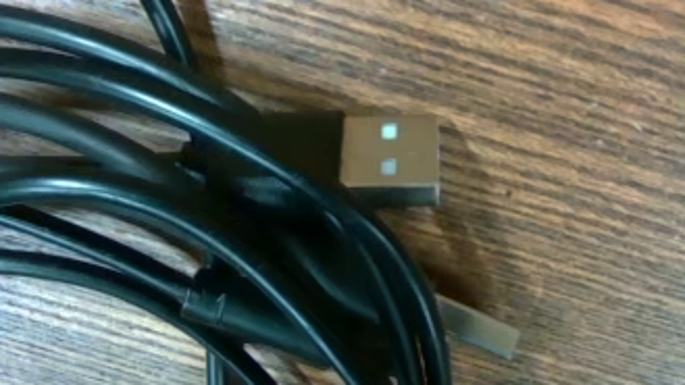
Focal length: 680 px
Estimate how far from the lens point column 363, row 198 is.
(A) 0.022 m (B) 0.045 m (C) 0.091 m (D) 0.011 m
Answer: (C) 0.091 m
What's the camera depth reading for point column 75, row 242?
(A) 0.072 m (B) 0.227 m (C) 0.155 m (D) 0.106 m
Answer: (D) 0.106 m
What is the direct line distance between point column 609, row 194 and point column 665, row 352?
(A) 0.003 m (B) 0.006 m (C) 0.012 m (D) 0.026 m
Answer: (D) 0.026 m
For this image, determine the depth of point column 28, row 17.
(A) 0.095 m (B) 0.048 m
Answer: (A) 0.095 m
